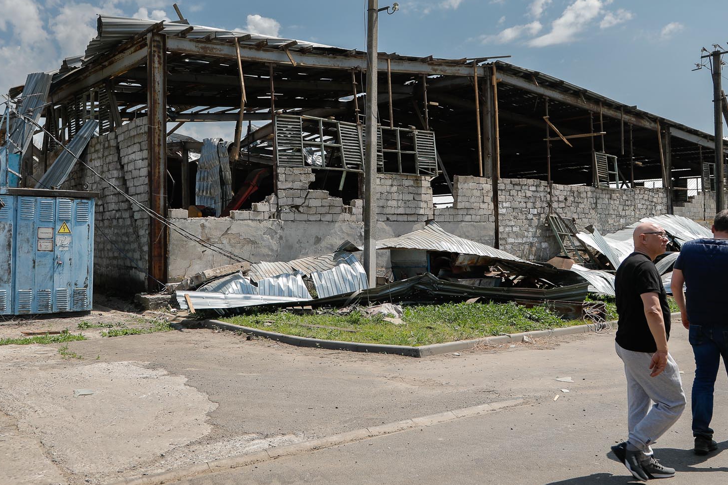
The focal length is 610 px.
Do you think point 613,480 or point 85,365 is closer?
point 613,480

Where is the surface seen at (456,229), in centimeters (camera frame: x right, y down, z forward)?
(254, -38, 1666)

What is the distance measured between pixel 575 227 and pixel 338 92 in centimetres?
883

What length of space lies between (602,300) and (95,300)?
11.2 m

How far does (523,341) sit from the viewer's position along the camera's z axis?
9413 mm

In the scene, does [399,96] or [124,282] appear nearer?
[124,282]

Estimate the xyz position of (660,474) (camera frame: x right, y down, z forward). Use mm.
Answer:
(1880, 1467, 3948)

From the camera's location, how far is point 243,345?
29.4ft

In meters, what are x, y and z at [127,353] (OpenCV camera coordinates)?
(-3.20, 1.49, 8.24)

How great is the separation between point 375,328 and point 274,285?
2542 mm

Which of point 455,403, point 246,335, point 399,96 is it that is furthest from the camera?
point 399,96

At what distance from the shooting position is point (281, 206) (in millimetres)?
13811

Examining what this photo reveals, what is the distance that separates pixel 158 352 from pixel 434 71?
11.4 m

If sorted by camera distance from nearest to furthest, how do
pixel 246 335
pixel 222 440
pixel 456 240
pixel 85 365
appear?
pixel 222 440 → pixel 85 365 → pixel 246 335 → pixel 456 240

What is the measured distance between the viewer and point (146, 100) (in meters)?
14.0

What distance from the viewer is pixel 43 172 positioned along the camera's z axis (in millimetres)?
18336

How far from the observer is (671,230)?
62.7ft

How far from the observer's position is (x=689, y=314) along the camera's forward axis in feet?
15.5

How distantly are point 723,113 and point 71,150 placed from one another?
18575 mm

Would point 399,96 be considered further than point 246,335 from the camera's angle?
Yes

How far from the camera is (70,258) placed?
1108 cm

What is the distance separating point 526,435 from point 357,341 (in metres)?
4.14

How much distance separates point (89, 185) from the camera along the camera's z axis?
16112 millimetres
